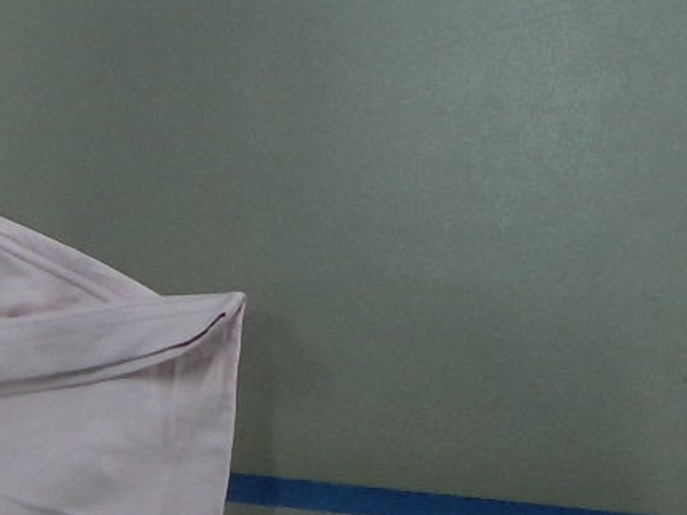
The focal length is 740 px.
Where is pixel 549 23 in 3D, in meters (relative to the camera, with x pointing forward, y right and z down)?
(0.303, 0.085, -0.097)

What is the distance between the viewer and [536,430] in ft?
0.87

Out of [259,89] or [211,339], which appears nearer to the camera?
[211,339]

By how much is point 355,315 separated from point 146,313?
0.254 feet

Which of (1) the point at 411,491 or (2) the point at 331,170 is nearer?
(1) the point at 411,491

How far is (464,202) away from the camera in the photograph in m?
0.29

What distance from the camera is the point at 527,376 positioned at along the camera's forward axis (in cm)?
27.0

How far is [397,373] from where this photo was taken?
0.891 feet

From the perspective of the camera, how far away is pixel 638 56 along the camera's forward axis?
298 mm

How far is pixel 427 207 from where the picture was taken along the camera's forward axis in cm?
28.6

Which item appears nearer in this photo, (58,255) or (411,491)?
(411,491)

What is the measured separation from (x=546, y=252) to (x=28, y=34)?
0.23 meters

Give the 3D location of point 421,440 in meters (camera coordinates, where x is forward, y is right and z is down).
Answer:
(0.266, 0.028, 0.065)

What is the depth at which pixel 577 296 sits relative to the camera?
27.6 centimetres

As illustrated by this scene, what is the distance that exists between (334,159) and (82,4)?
0.424ft

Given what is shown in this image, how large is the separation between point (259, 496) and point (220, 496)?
0.01m

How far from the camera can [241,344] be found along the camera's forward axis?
0.28 m

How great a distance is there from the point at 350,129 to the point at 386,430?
117mm

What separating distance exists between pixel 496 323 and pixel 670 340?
63 mm

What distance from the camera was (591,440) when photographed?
26.3 centimetres

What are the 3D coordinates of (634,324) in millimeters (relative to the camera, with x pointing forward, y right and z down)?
(272, 107, 25)
